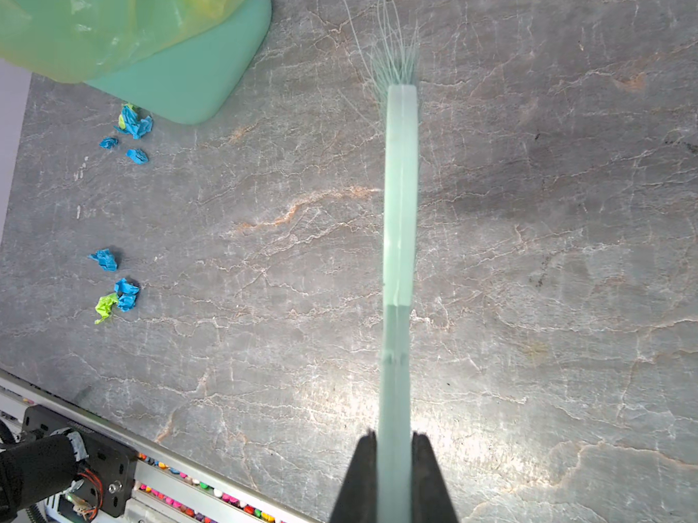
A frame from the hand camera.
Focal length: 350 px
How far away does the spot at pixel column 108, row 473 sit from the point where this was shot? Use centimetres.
44.4 cm
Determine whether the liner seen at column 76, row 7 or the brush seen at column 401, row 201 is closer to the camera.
the brush
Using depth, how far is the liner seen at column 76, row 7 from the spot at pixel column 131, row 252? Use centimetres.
26.2 cm
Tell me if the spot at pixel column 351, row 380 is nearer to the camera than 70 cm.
yes
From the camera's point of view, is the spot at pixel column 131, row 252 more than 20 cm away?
yes
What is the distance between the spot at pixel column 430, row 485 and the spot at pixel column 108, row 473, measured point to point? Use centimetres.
50.9 cm
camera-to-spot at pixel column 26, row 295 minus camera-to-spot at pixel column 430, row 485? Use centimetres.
48.6 cm
